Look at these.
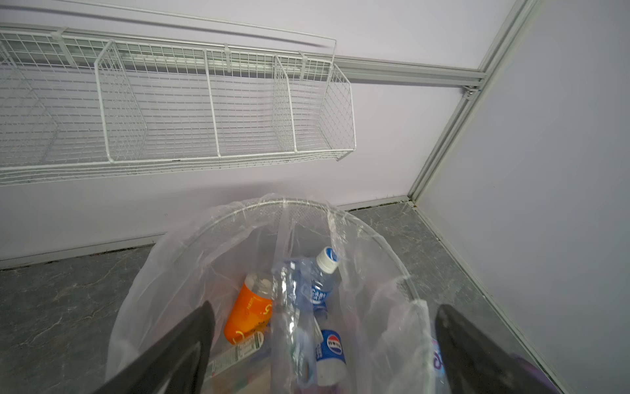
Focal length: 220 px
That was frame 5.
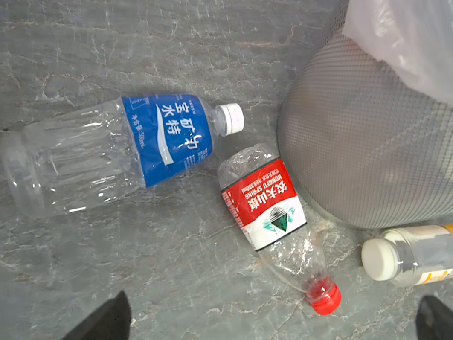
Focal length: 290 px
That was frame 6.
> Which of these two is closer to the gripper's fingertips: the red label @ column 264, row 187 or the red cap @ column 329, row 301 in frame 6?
red label
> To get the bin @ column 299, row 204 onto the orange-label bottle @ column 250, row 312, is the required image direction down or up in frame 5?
down
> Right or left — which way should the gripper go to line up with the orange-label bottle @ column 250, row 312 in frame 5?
left
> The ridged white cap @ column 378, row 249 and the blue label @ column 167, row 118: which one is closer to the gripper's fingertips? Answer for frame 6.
blue label
